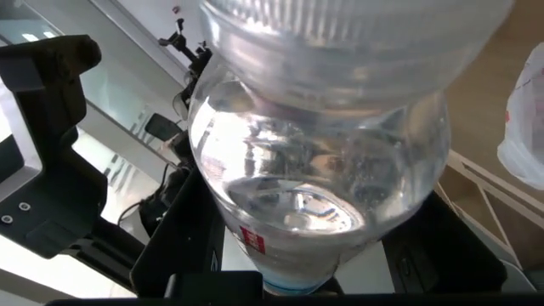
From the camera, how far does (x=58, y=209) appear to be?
253 mm

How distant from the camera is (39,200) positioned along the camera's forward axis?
244 millimetres

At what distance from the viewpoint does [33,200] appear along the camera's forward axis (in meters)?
0.242

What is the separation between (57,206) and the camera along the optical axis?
253mm

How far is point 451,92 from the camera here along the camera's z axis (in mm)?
647

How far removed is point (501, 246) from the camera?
87.3 cm
